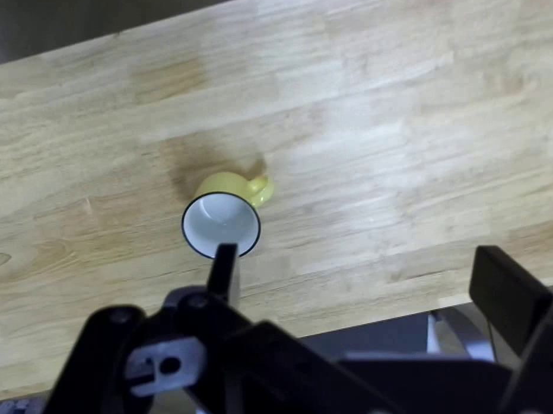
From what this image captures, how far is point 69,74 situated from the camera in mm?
534

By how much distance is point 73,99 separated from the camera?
548 millimetres

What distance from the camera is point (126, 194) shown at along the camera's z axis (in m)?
0.60

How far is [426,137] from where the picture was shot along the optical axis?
0.58 metres

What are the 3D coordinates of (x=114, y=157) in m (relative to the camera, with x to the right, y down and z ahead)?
(-0.216, -0.066, 0.580)

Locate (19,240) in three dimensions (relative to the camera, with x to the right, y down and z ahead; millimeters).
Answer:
(-373, 49, 631)

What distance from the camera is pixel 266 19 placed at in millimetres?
512

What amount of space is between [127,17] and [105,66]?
0.72 meters

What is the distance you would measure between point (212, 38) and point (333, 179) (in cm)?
23.8

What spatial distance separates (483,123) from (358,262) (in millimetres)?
260

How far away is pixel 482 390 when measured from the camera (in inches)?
3.41

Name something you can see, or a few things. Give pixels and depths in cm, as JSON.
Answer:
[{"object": "cup", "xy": [222, 183], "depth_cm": 54.1}]

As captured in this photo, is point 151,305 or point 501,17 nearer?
point 501,17

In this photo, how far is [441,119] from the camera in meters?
0.57

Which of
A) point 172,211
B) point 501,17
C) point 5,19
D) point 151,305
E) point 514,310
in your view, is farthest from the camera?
point 5,19

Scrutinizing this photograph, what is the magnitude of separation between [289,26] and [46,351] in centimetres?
63.8

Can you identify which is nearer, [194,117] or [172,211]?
[194,117]

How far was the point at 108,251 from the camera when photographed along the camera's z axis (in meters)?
0.64
